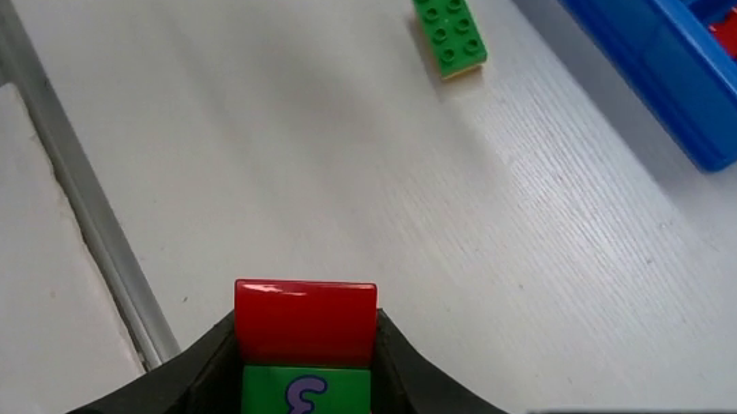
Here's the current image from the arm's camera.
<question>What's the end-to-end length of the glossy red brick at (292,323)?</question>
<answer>About 3.2 centimeters.</answer>
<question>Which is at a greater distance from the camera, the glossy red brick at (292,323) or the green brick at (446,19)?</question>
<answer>The green brick.</answer>
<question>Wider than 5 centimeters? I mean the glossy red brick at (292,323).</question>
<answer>No.</answer>
